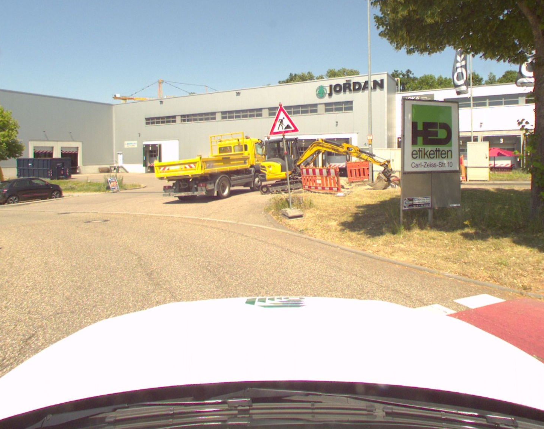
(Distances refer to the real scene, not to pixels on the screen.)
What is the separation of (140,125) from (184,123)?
9253mm

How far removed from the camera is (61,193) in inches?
938

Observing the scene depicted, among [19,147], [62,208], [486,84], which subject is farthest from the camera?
[486,84]

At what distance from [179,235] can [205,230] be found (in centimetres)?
87

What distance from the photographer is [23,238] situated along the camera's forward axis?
8.56 m

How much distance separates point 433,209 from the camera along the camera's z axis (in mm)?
7999

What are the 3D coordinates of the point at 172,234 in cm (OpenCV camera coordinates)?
(-228, 42, 851)

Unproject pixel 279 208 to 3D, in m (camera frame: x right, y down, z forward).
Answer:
(0.22, -0.20, 10.49)

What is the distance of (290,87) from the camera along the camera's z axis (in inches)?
1693

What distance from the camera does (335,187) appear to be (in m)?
13.8

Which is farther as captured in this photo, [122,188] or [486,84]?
[486,84]

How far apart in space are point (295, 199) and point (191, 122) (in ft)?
146

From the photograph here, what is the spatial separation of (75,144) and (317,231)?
56.2 m

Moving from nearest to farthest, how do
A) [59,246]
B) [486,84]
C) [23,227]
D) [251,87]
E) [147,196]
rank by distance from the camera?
[59,246], [23,227], [147,196], [486,84], [251,87]

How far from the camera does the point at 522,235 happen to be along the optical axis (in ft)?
20.4

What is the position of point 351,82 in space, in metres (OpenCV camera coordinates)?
(8.88, -14.64, 39.41)

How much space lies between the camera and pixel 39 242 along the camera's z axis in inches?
310

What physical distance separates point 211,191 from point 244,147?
3481 mm

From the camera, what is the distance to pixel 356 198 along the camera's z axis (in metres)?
12.2

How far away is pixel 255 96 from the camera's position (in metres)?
45.5

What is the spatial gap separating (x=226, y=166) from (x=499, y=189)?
34.0ft

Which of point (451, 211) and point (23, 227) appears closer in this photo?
point (451, 211)

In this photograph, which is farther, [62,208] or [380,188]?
[62,208]
